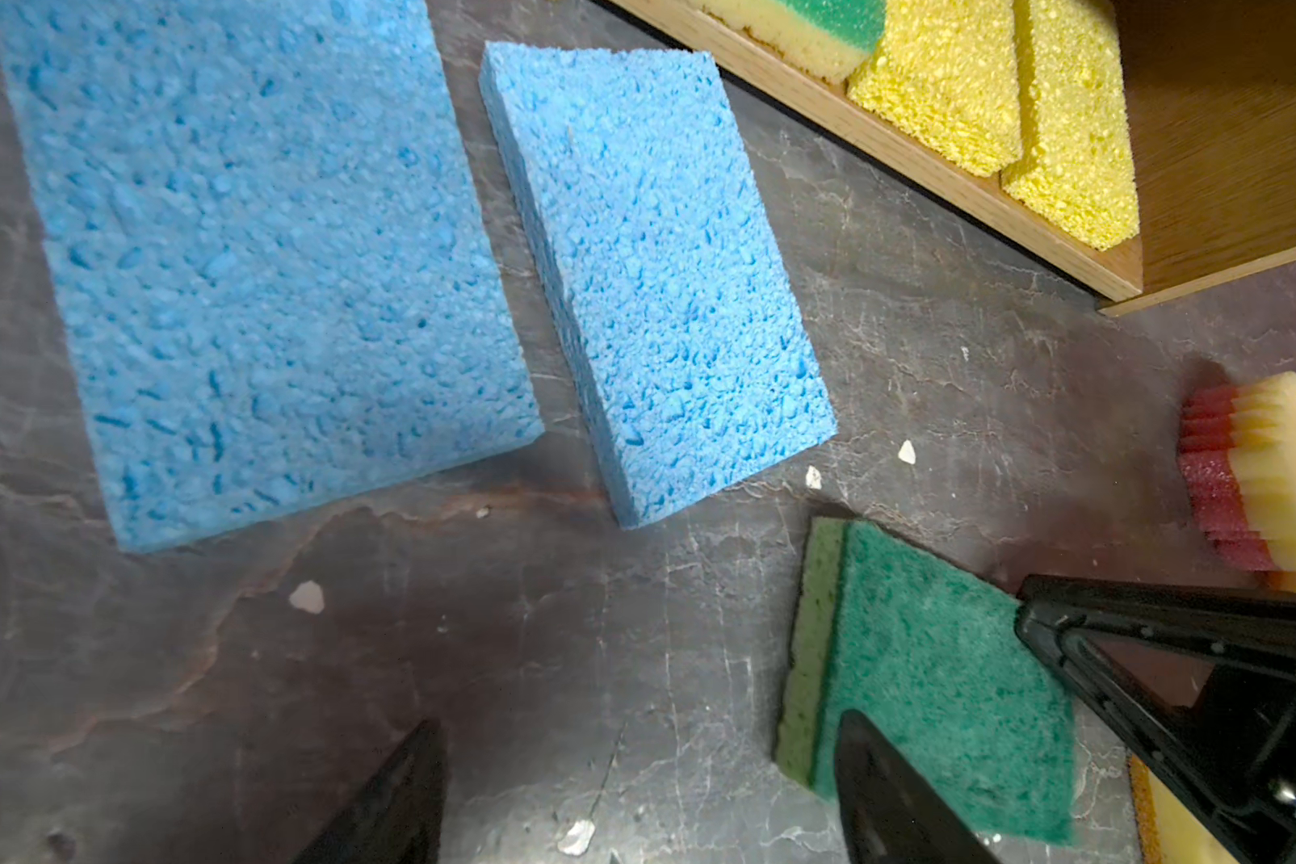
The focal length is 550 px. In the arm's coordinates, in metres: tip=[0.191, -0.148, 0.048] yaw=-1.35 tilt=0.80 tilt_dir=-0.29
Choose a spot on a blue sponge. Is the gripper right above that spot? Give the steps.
Blue sponge: pixel (704, 401)
Spot straight below the gripper: (554, 695)
Gap right in the image ≈ 0.037 m
Gap up in the image ≈ 0.071 m
Image right, in the arm's axes = (cos(yaw), sin(yaw)) = (cos(-1.35), sin(-1.35)) = (0.219, -0.976)
Image up, in the arm's axes = (-sin(yaw), cos(yaw)) = (0.976, 0.219)
Move = gap right × image right + gap up × image up = 0.037 × (0.219, -0.976) + 0.071 × (0.976, 0.219) = (0.077, -0.021) m
New position = tip + move = (0.191, -0.148) + (0.077, -0.021) = (0.268, -0.169) m
Length of the move = √(0.077² + (-0.021)²) = 0.080 m
Lined up (within 0.02 m)? 0.080 ≥ 0.02, so no
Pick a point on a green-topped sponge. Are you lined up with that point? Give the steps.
Green-topped sponge: pixel (806, 1)
Spot straight below the gripper: (554, 695)
Gap right in the image ≈ 0.060 m
Gap up in the image ≈ 0.182 m
Image right, in the arm's axes = (cos(yaw), sin(yaw)) = (cos(-1.35), sin(-1.35)) = (0.219, -0.976)
Image up, in the arm's axes = (-sin(yaw), cos(yaw)) = (0.976, 0.219)
Move = gap right × image right + gap up × image up = 0.060 × (0.219, -0.976) + 0.182 × (0.976, 0.219) = (0.191, -0.019) m
New position = tip + move = (0.191, -0.148) + (0.191, -0.019) = (0.382, -0.167) m
Length of the move = √(0.191² + (-0.019)²) = 0.192 m
Lined up (within 0.02 m)? 0.192 ≥ 0.02, so no
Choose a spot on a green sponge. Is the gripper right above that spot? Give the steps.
Green sponge: pixel (908, 650)
Spot straight below the gripper: (554, 695)
Gap right in the image ≈ 0.103 m
Gap up in the image ≈ 0.004 m
Image right, in the arm's axes = (cos(yaw), sin(yaw)) = (cos(-1.35), sin(-1.35)) = (0.219, -0.976)
Image up, in the arm's axes = (-sin(yaw), cos(yaw)) = (0.976, 0.219)
Move = gap right × image right + gap up × image up = 0.103 × (0.219, -0.976) + 0.004 × (0.976, 0.219) = (0.026, -0.100) m
New position = tip + move = (0.191, -0.148) + (0.026, -0.100) = (0.217, -0.248) m
Length of the move = √(0.026² + (-0.100)²) = 0.103 m
Lined up (within 0.02 m)? 0.103 ≥ 0.02, so no
